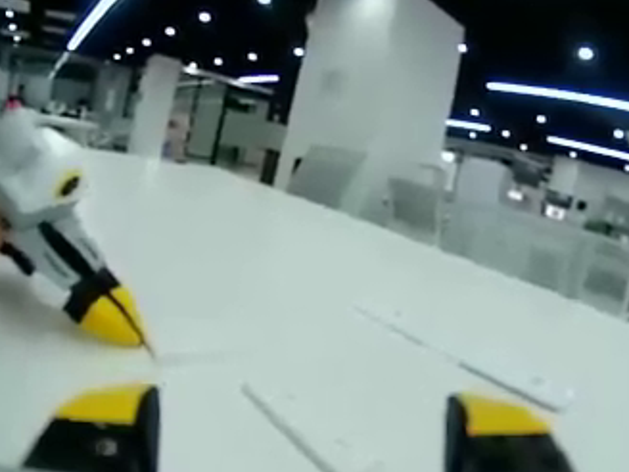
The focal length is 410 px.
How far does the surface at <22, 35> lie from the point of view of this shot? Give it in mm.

4422 mm

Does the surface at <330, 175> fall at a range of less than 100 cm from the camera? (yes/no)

no

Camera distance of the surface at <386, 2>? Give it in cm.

293.8 cm

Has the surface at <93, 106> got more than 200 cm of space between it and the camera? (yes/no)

yes

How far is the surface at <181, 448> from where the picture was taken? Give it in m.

0.200 m

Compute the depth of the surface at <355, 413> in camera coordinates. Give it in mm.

280 mm

